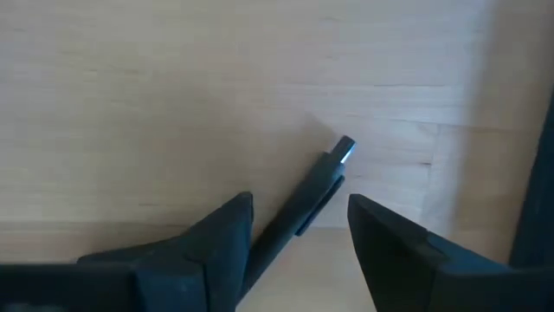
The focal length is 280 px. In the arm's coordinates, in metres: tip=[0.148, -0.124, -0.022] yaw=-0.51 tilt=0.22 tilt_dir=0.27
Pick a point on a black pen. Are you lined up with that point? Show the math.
Black pen: pixel (316, 195)
Where the gripper would land: (304, 204)
Error right in the image ≈ 0.000 m
Error up in the image ≈ 0.008 m
Image right, in the arm's axes = (cos(yaw), sin(yaw)) = (cos(-0.51), sin(-0.51)) = (0.873, -0.488)
Image up, in the arm's axes = (-sin(yaw), cos(yaw)) = (0.488, 0.873)
Move = error right × image right + error up × image up = 0.000 × (0.873, -0.488) + 0.008 × (0.488, 0.873) = (0.004, 0.007) m
Target = tip + move = (0.148, -0.124) + (0.004, 0.007) = (0.152, -0.117) m
Length of the move = √(0.004² + 0.007²) = 0.008 m
Lined up (within 0.02 m)? 0.008 < 0.02, so yes
